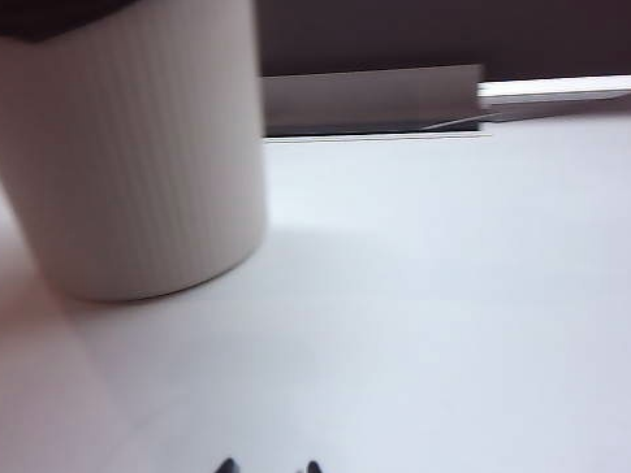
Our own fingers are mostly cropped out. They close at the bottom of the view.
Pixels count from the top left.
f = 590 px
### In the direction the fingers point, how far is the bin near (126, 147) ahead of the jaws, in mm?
283 millimetres

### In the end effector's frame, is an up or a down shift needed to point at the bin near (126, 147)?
down

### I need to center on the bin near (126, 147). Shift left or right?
left

